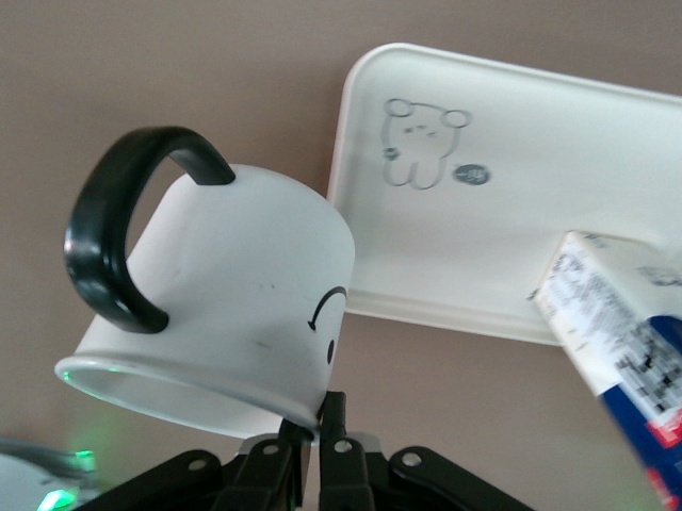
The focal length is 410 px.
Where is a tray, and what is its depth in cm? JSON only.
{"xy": [470, 160], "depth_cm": 30.8}
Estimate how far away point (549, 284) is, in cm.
34.7
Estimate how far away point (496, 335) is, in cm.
37.9
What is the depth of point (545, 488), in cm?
52.2
